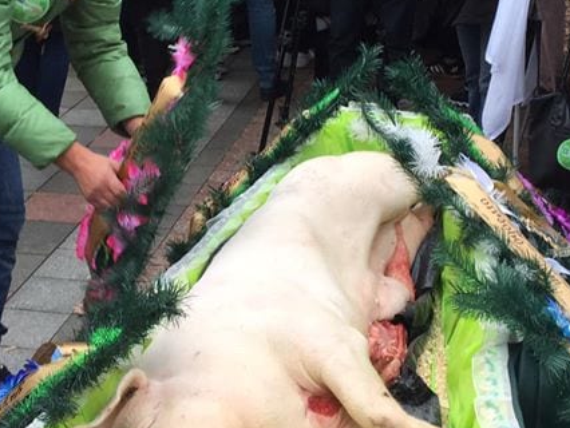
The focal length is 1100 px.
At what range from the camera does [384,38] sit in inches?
251

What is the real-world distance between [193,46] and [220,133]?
371cm

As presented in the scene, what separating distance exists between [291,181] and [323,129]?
63 cm

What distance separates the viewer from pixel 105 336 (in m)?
2.21

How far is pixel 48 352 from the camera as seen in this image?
270 cm

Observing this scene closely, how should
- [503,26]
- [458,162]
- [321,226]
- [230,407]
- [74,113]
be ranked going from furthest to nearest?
1. [74,113]
2. [503,26]
3. [458,162]
4. [321,226]
5. [230,407]

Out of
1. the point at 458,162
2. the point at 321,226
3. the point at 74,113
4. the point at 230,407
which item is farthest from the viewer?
the point at 74,113

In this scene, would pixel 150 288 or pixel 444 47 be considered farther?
pixel 444 47

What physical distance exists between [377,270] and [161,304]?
1.07m

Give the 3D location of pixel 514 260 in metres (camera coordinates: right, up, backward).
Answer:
(0.58, -0.12, -2.84)

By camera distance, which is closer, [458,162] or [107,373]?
[107,373]

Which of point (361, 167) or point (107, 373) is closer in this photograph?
point (107, 373)

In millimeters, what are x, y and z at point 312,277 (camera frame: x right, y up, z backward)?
(66, -156, -2737)

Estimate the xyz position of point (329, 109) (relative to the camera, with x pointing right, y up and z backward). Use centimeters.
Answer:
(15, 36, -379)

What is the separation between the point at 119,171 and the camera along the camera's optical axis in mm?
2556

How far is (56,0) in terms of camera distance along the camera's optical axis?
291cm

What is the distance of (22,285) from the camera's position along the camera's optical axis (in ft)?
14.6

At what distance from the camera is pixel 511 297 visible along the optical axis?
99.1 inches

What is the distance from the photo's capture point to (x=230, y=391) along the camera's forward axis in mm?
2253

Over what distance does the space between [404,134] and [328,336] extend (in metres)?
1.19

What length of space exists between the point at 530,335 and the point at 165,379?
809mm

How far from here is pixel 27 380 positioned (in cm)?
238

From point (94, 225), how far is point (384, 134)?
3.91ft
